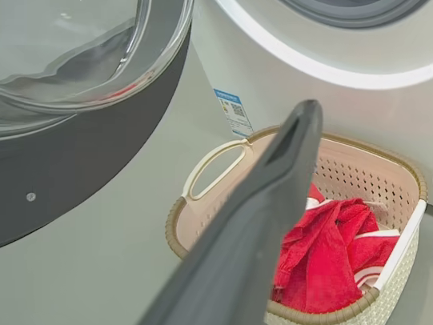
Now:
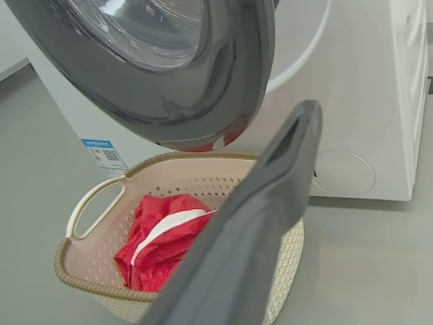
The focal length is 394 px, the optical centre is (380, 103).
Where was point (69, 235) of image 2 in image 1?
[185, 194]
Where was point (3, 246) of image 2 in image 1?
[130, 176]
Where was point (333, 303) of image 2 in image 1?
out of view
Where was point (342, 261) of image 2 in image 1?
out of view
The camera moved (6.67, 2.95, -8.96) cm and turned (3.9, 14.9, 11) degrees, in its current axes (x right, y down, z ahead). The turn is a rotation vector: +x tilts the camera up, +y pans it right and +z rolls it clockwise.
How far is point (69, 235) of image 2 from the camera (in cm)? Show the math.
Same point in image 1: (185, 194)
Lens distortion: too large to triangulate
Depth by eye ≈ 47.4 cm
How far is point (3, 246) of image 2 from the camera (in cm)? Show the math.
Same point in image 1: (130, 176)
Lens distortion: too large to triangulate
Depth by eye ≈ 64.9 cm
